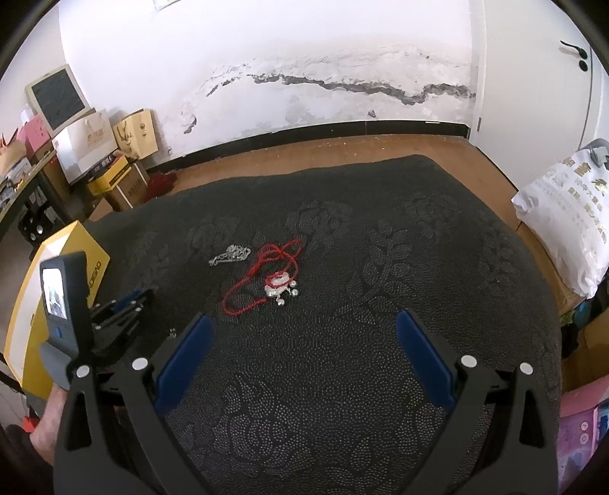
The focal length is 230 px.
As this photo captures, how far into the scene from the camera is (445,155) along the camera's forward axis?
1.18m

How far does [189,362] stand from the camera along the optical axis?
0.270ft

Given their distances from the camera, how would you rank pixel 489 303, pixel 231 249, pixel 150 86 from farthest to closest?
pixel 150 86 → pixel 231 249 → pixel 489 303

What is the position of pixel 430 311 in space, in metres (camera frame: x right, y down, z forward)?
(0.127, 0.063, 0.207)

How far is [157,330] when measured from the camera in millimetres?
236

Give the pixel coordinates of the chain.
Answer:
(229,254)

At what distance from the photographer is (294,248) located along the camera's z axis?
0.29 m

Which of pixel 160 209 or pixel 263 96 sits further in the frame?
pixel 263 96

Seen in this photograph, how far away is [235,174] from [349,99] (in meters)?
0.86

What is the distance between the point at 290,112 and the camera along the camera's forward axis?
130.5cm

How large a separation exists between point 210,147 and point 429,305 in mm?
1665

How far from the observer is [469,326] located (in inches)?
7.30

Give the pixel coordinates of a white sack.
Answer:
[567,213]

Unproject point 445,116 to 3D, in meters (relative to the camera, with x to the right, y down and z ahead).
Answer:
(0.988, -0.939, 1.234)

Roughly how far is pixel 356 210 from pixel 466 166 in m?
1.26

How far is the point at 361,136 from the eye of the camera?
1414 millimetres

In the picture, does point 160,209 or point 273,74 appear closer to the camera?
point 160,209

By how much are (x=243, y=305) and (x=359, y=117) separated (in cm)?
147.7

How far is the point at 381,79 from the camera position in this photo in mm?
1108
